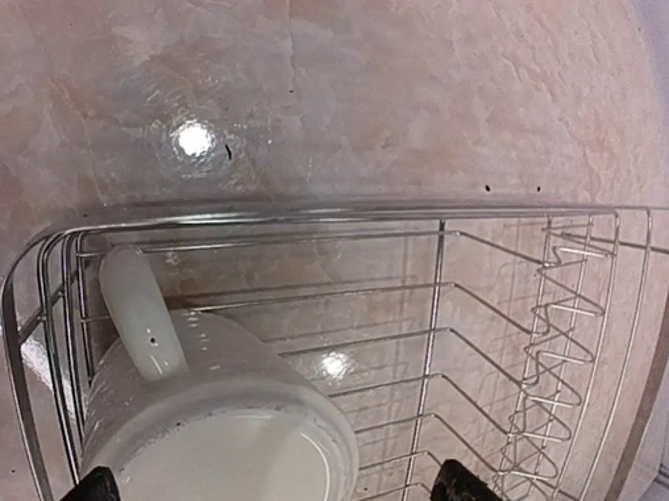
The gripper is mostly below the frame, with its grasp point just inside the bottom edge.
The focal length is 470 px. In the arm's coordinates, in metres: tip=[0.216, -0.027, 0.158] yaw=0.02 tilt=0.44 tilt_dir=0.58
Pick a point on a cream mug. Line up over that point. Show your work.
Cream mug: at (232, 459)
Where the gripper would land: (223, 406)
Error right in the image ~ 0.002 m
Error up in the image ~ -0.022 m
Image right, in the arm's axes = (cos(yaw), sin(yaw)) = (cos(0.02), sin(0.02)) = (1.000, 0.020)
Image up, in the arm's axes = (-sin(yaw), cos(yaw)) = (-0.020, 1.000)
Move = error right * image right + error up * image up = 0.002 * (1.000, 0.020) + (-0.022) * (-0.020, 1.000) = (0.002, -0.022) m
Target = tip + move = (0.216, -0.027) + (0.002, -0.022) = (0.218, -0.049) m
Length of the move = sqrt(0.002**2 + (-0.022)**2) = 0.022 m
Lined up before the move (within 0.02 m)? 0.022 >= 0.02, so no
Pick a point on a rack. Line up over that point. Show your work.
Rack: at (469, 332)
Where the gripper would land: (223, 406)
Error right in the image ~ 0.212 m
Error up in the image ~ -0.056 m (measured in the arm's xy plane; from this camera angle, the point appears above the landing spot)
Image right, in the arm's axes = (cos(yaw), sin(yaw)) = (cos(0.02), sin(0.02)) = (1.000, 0.020)
Image up, in the arm's axes = (-sin(yaw), cos(yaw)) = (-0.020, 1.000)
Move = error right * image right + error up * image up = 0.212 * (1.000, 0.020) + (-0.056) * (-0.020, 1.000) = (0.213, -0.052) m
Target = tip + move = (0.216, -0.027) + (0.213, -0.052) = (0.429, -0.079) m
Length of the move = sqrt(0.213**2 + (-0.052)**2) = 0.219 m
Lined up before the move (within 0.02 m)? 0.219 >= 0.02, so no
